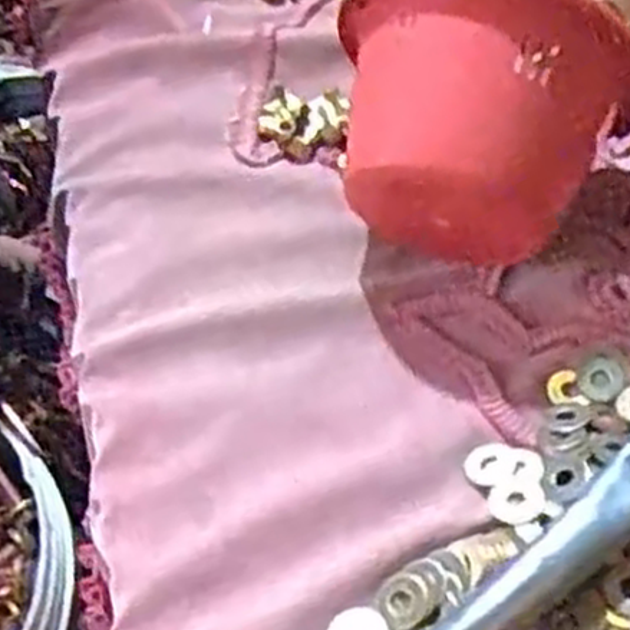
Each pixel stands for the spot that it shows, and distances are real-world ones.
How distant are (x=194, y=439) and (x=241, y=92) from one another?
26.6 centimetres

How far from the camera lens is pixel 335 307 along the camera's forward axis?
1.964 feet

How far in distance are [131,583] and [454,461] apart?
0.17m

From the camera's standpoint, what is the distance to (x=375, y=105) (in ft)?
1.89

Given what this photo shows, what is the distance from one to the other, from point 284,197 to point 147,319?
0.12 meters

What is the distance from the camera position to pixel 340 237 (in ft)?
2.06

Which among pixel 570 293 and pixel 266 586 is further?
pixel 570 293

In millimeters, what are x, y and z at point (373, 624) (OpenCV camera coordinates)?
(27, 139, 490)

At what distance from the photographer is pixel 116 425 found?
0.56 metres

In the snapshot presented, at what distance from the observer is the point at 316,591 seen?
500 mm

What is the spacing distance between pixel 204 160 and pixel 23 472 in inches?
8.74

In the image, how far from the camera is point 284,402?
56.0 centimetres

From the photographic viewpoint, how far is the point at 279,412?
556mm

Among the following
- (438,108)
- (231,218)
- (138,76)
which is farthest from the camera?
(138,76)

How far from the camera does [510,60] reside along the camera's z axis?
534mm

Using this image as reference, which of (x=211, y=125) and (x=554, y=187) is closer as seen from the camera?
(x=554, y=187)

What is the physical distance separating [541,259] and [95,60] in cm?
35.2

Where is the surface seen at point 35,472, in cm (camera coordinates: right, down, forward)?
(-17.2, 9.7, 67.8)

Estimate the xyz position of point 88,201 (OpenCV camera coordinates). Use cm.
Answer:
(-14.0, -7.0, 66.9)

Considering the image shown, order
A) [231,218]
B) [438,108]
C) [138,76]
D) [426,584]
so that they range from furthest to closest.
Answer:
1. [138,76]
2. [231,218]
3. [438,108]
4. [426,584]

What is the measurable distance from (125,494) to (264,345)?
0.11 meters

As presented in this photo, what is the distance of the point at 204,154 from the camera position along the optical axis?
683 millimetres

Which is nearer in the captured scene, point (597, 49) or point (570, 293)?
point (597, 49)
